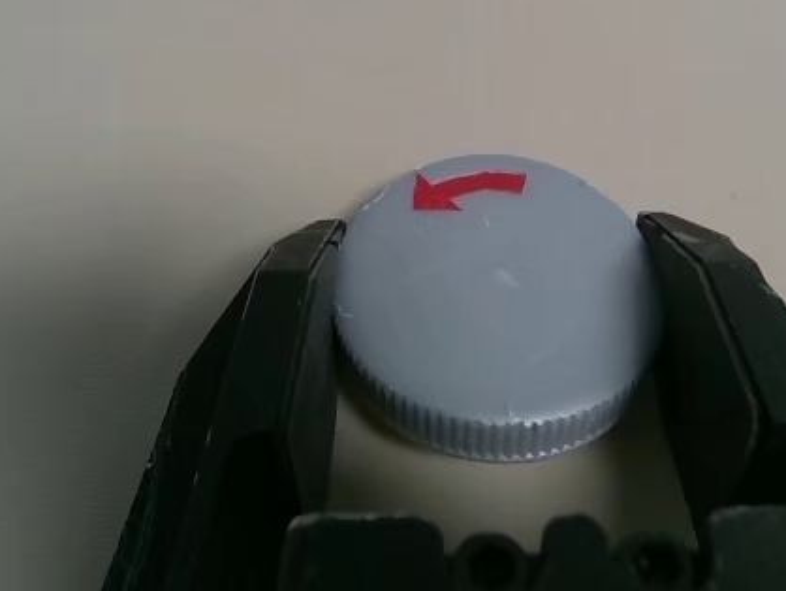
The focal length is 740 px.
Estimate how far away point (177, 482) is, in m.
0.072
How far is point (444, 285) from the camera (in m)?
0.112
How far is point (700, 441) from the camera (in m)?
0.096
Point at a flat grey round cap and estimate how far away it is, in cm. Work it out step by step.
Location: (491, 302)
Edges: (496, 155), (496, 462)
Apparent span = 462 − 155 = 307 px
Real span ≈ 5.0 cm
Depth = focal length × real span / apparent span = 740 × 5.0 / 307 = 12.1 cm
